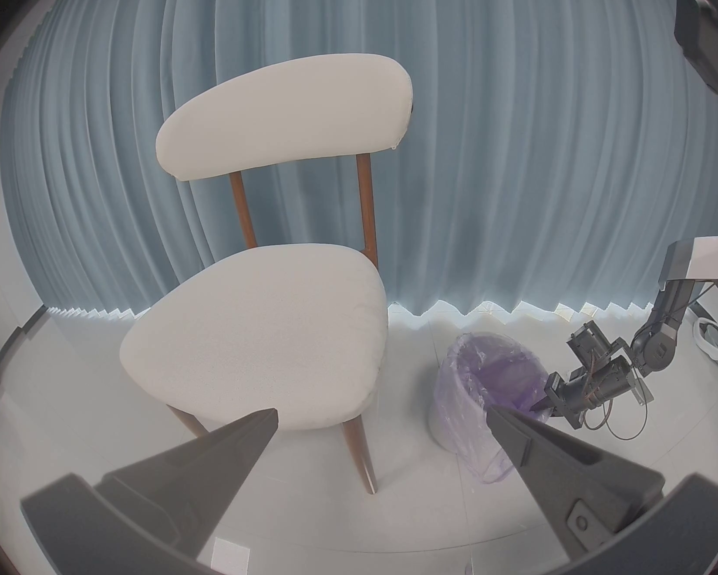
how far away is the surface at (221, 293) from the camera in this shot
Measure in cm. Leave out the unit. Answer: 32.5
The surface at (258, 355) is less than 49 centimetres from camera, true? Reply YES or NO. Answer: YES
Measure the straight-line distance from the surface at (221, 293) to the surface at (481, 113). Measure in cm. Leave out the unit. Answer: 73.4
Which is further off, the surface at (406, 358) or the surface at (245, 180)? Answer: surface at (406, 358)
